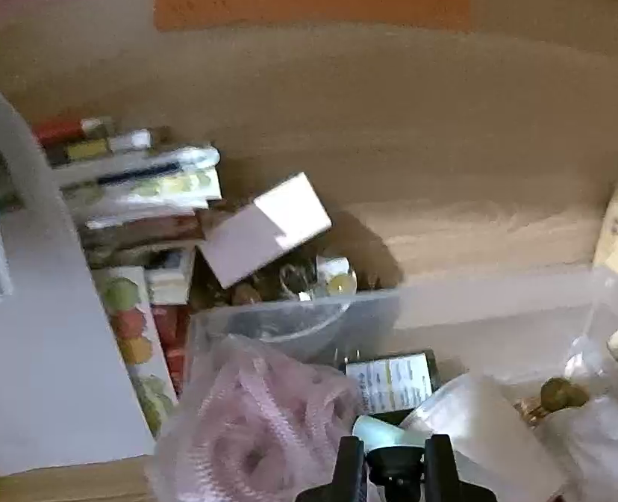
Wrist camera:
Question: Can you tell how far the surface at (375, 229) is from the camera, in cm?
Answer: Looks like 35.1 cm.

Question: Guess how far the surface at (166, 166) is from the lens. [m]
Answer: 0.231 m, roughly.

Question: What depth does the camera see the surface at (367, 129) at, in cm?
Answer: Looks like 31.4 cm.

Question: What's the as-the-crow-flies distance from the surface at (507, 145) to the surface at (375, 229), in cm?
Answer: Straight line: 12.6 cm.

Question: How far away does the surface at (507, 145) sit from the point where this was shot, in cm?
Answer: The camera is 33.7 cm from the surface at (507, 145).

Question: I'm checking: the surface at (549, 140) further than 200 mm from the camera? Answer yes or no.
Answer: yes

